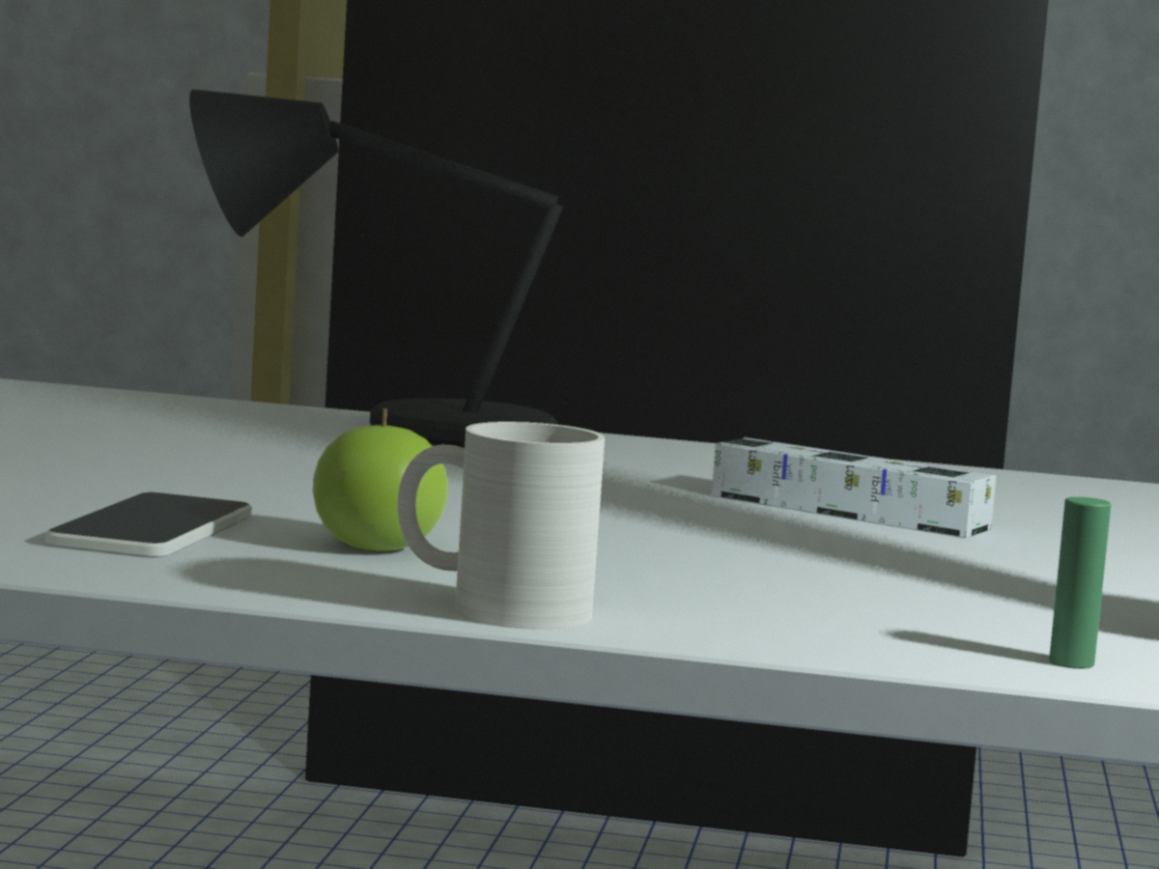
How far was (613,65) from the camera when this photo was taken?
108.54 inches

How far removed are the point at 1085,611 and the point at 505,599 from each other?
0.289 meters

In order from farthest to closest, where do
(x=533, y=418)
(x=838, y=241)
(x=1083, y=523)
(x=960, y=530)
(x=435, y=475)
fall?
(x=838, y=241) → (x=533, y=418) → (x=960, y=530) → (x=435, y=475) → (x=1083, y=523)

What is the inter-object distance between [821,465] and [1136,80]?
305.0cm

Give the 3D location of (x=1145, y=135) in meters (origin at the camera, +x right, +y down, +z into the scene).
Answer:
(1.069, -0.564, 4.414)

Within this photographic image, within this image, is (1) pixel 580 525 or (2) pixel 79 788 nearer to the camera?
(1) pixel 580 525

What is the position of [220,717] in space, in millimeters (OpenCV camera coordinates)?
(-491, 388, 3201)

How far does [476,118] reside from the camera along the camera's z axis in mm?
2791

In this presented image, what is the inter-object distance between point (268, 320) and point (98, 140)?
3.529ft

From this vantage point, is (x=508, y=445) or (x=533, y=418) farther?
(x=533, y=418)

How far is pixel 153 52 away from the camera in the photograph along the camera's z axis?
14.215 ft

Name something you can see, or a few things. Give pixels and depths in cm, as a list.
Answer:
- mug [518, 522]: 116.7 cm
- phone [149, 524]: 133.1 cm

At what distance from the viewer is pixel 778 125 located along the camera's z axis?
8.975 feet

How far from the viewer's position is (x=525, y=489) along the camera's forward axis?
116.4 cm

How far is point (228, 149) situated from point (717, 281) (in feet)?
3.658

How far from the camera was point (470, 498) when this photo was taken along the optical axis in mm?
1182

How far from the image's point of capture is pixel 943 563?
1.425 meters

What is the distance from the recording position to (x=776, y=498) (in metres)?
1.582
